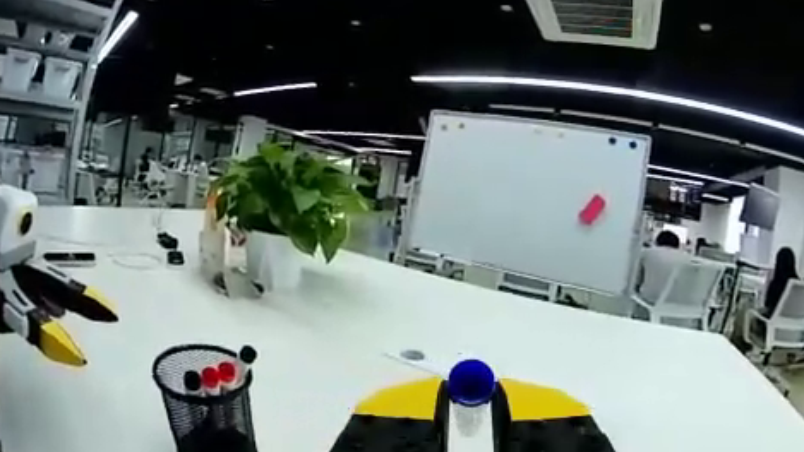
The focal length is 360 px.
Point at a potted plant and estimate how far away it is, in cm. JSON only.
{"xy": [283, 197], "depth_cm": 69.4}
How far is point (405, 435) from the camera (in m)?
0.071
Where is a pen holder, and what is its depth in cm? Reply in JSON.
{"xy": [211, 425], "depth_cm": 19.3}
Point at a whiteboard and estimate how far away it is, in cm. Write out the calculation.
Pixel: (508, 184)
Opposite edges: (516, 271), (543, 122)
Apparent size = sqrt((543 - 516)**2 + (271 - 122)**2) = 151 px
Real size ~ 60.3 cm
Depth = focal length * real size / apparent size = 360 * 60.3 / 151 = 143.8 cm
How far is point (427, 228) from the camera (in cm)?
156.7
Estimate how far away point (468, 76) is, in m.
4.350
